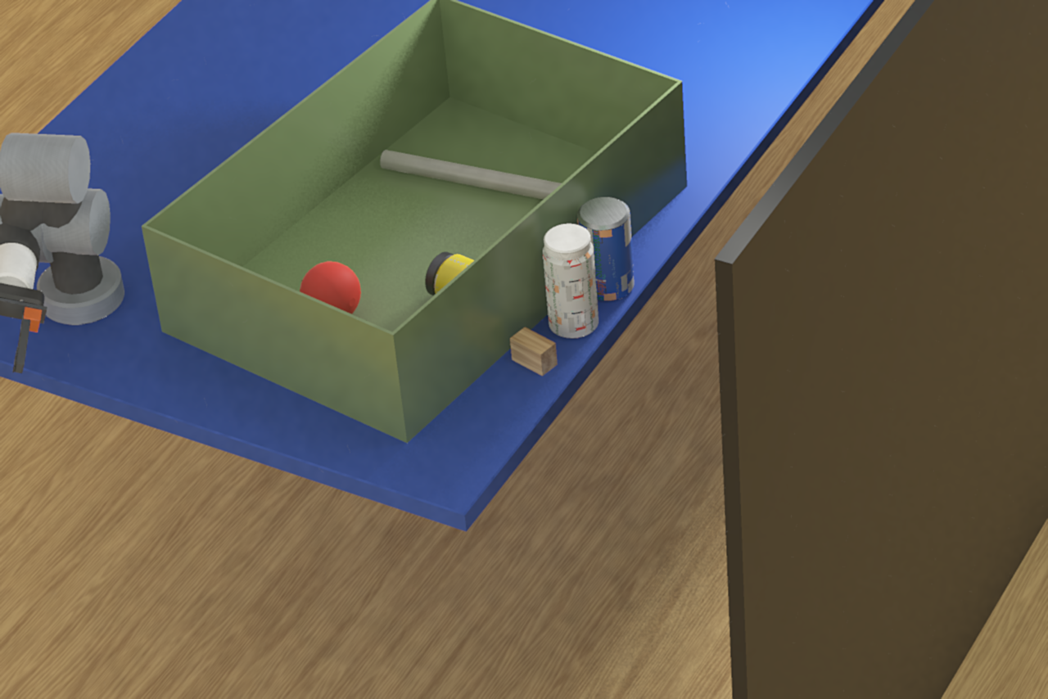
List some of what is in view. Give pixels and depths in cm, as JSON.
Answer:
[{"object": "block", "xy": [533, 351], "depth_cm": 367.6}]

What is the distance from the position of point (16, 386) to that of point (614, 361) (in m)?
0.971

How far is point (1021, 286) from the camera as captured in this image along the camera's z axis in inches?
157.15

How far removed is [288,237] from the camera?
3.938m

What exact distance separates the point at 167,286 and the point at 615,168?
0.583 m

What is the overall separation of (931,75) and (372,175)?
0.904 metres

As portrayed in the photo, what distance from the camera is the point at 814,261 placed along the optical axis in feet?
10.647

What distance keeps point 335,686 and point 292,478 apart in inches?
17.98

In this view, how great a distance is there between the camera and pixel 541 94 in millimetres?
4035

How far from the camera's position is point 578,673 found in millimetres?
4278

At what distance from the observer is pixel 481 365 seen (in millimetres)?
3693

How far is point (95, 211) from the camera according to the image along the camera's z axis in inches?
148.13

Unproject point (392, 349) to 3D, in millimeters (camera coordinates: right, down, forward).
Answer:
(-155, 0, 3522)

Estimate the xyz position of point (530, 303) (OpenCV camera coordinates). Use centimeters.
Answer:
(0.9, -5.8, 373.8)

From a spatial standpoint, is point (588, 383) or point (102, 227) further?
point (588, 383)

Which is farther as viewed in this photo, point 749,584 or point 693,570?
point 693,570

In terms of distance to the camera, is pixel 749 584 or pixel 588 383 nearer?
pixel 749 584

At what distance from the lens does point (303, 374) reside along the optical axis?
3668 mm
